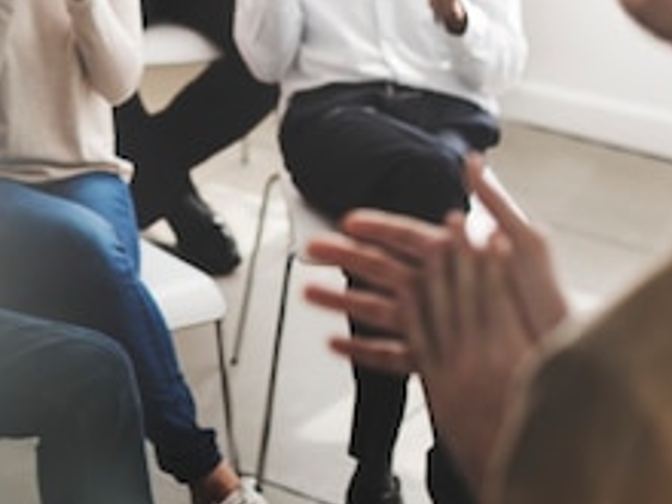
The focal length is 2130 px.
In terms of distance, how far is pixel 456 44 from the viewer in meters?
2.07

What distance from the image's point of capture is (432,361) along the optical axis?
1418 millimetres

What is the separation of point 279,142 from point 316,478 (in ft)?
1.16

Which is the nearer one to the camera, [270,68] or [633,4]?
[633,4]

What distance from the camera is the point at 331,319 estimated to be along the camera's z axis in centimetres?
208

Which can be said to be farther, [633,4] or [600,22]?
[600,22]

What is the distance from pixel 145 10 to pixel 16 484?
1.74 ft

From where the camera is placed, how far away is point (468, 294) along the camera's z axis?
4.62ft

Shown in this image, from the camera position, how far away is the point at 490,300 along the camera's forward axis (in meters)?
1.41

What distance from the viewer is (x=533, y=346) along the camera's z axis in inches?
55.2

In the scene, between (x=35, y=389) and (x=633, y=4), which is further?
(x=35, y=389)

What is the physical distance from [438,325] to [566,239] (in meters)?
0.45

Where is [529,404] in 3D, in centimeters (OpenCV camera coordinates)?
(11, 8, 121)

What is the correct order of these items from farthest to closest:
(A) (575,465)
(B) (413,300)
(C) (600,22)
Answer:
(C) (600,22), (B) (413,300), (A) (575,465)

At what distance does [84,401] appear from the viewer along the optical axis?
2.17 meters

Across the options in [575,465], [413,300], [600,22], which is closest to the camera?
[575,465]

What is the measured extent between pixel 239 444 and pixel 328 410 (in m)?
0.13

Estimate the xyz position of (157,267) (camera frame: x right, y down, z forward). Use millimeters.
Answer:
(-189, 16, 2265)

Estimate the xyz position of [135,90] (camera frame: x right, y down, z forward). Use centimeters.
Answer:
(-20, -17, 217)

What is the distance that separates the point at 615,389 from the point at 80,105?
1084 millimetres

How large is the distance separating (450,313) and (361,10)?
716 millimetres

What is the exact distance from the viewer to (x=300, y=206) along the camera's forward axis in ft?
6.99

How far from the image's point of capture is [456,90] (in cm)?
209
